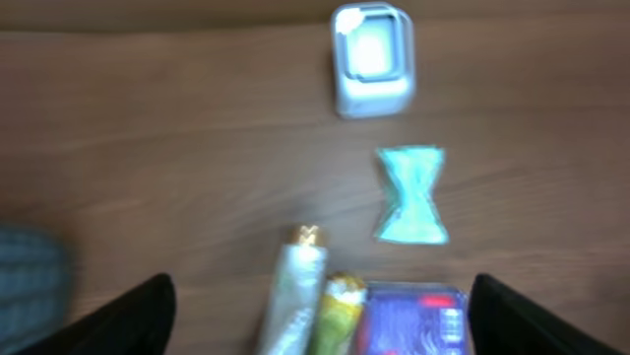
Query: Find the distance between the point at <415, 68> and the point at <601, 115>. [cm] Digits only.
Result: 29.9
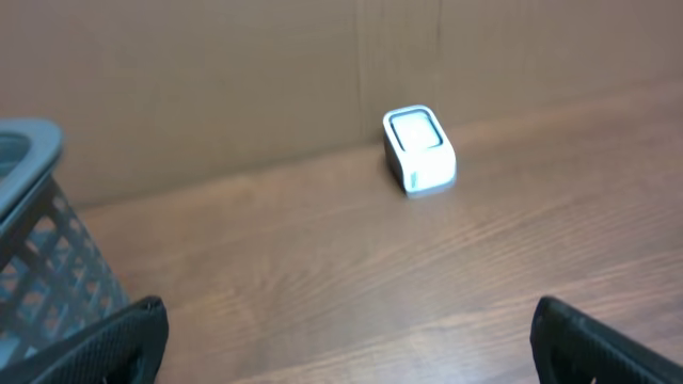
Query: Find the distance between the point at <272, 17> and the point at <62, 174>. [cm] Digits only.
Result: 45.3
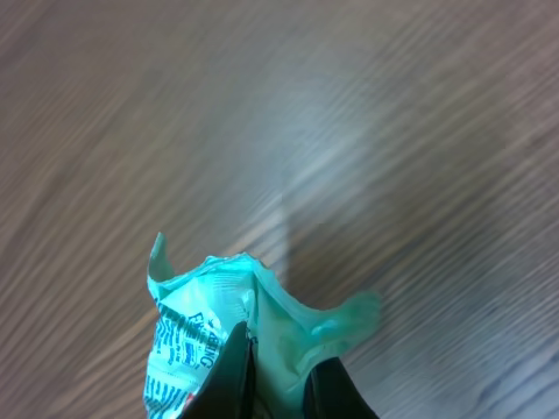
Query: Find the distance between the point at <338, 140> and the point at <274, 61>. [cm] Digits only.
Result: 6.4
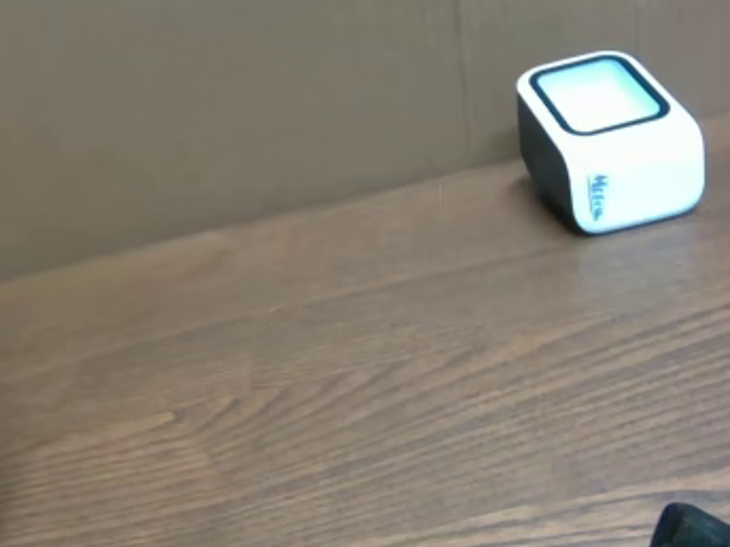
Query: Find the distance between the point at <355, 361> and the point at <520, 238>. [cm] Digits only.
Result: 17.0
